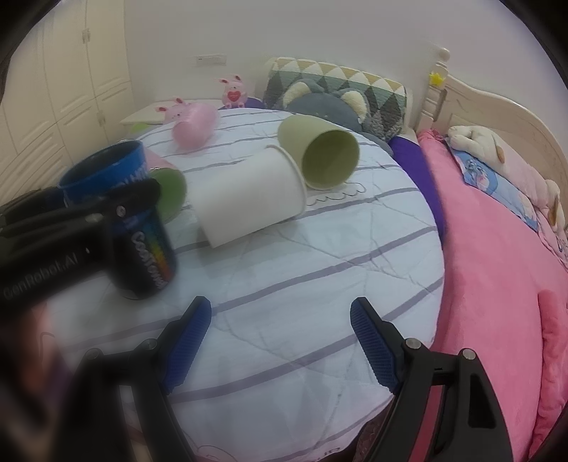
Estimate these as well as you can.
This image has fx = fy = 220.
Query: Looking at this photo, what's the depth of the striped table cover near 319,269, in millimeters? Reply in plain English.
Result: 178 mm or so.
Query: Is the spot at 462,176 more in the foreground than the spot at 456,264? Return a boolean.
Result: False
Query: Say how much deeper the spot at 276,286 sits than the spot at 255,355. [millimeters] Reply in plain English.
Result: I'd say 34 mm.
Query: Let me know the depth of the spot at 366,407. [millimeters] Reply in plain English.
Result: Estimated at 113 mm.
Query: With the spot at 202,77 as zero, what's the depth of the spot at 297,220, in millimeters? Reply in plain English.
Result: Approximately -861 mm.
